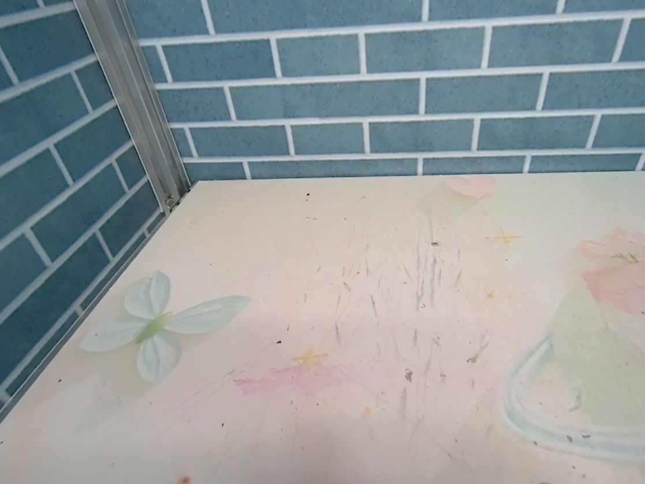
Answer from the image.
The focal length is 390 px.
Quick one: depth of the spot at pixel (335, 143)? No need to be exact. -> 48 centimeters
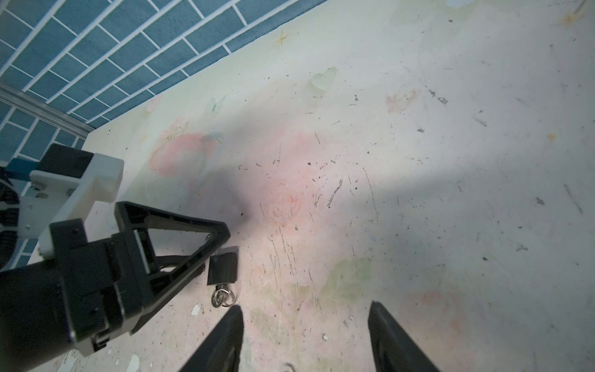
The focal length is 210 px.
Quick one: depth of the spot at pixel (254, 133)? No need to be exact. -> 28 centimeters
